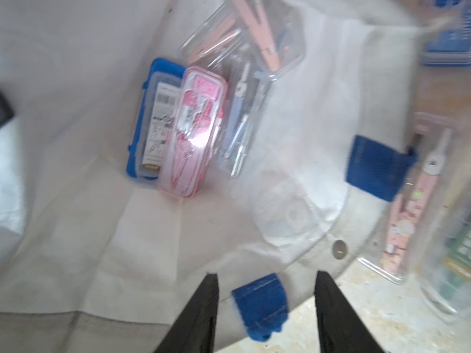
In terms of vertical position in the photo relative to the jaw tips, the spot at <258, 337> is further down.
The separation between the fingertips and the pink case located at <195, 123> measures 21.7 centimeters.
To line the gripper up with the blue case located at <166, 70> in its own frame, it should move 11.2 centimeters left and 5.4 centimeters up.
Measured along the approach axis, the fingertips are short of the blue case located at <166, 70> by 22.4 centimeters.
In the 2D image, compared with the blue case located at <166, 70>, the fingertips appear lower.
